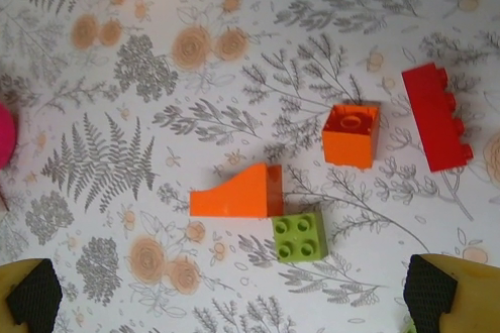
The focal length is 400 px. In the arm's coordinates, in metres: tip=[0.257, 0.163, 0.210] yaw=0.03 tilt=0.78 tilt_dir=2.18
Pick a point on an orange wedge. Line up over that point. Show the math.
Orange wedge: at (236, 193)
Where the gripper would land: (373, 224)
Offset right in the image ≈ -0.086 m
Offset up in the image ≈ 0.024 m
Image right, in the arm's axes = (cos(yaw), sin(yaw)) = (cos(0.03), sin(0.03)) = (1.000, 0.030)
Image up, in the arm's axes = (-sin(yaw), cos(yaw)) = (-0.030, 1.000)
Move = offset right × image right + offset up × image up = -0.086 × (1.000, 0.030) + 0.024 × (-0.030, 1.000) = (-0.087, 0.021) m
Goal = tip + move = (0.257, 0.163) + (-0.087, 0.021) = (0.170, 0.184) m
Length of the move = √((-0.087)² + 0.021²) = 0.089 m
Lined up before the move (within 0.02 m)? 0.089 ≥ 0.02, so no
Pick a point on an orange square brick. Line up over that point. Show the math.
Orange square brick: at (350, 134)
Where the gripper would land: (373, 224)
Offset right in the image ≈ -0.005 m
Offset up in the image ≈ 0.058 m
Image right, in the arm's axes = (cos(yaw), sin(yaw)) = (cos(0.03), sin(0.03)) = (1.000, 0.030)
Image up, in the arm's axes = (-sin(yaw), cos(yaw)) = (-0.030, 1.000)
Move = offset right × image right + offset up × image up = -0.005 × (1.000, 0.030) + 0.058 × (-0.030, 1.000) = (-0.007, 0.058) m
Goal = tip + move = (0.257, 0.163) + (-0.007, 0.058) = (0.250, 0.221) m
Length of the move = √((-0.007)² + 0.058²) = 0.058 m
Lined up before the move (within 0.02 m)? 0.058 ≥ 0.02, so no
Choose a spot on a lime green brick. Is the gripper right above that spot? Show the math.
Lime green brick: at (301, 235)
Where the gripper would land: (373, 224)
Offset right in the image ≈ -0.045 m
Offset up in the image ≈ -0.007 m
Image right, in the arm's axes = (cos(yaw), sin(yaw)) = (cos(0.03), sin(0.03)) = (1.000, 0.030)
Image up, in the arm's axes = (-sin(yaw), cos(yaw)) = (-0.030, 1.000)
Move = offset right × image right + offset up × image up = -0.045 × (1.000, 0.030) + (-0.007) × (-0.030, 1.000) = (-0.045, -0.008) m
Goal = tip + move = (0.257, 0.163) + (-0.045, -0.008) = (0.212, 0.155) m
Length of the move = √((-0.045)² + (-0.008)²) = 0.046 m
Lined up (within 0.02 m)? 0.046 ≥ 0.02, so no
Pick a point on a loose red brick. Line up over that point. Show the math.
Loose red brick: at (435, 117)
Where the gripper would land: (373, 224)
Offset right in the image ≈ 0.045 m
Offset up in the image ≈ 0.063 m
Image right, in the arm's axes = (cos(yaw), sin(yaw)) = (cos(0.03), sin(0.03)) = (1.000, 0.030)
Image up, in the arm's axes = (-sin(yaw), cos(yaw)) = (-0.030, 1.000)
Move = offset right × image right + offset up × image up = 0.045 × (1.000, 0.030) + 0.063 × (-0.030, 1.000) = (0.043, 0.064) m
Goal = tip + move = (0.257, 0.163) + (0.043, 0.064) = (0.300, 0.227) m
Length of the move = √(0.043² + 0.064²) = 0.077 m
Lined up before the move (within 0.02 m)? 0.077 ≥ 0.02, so no
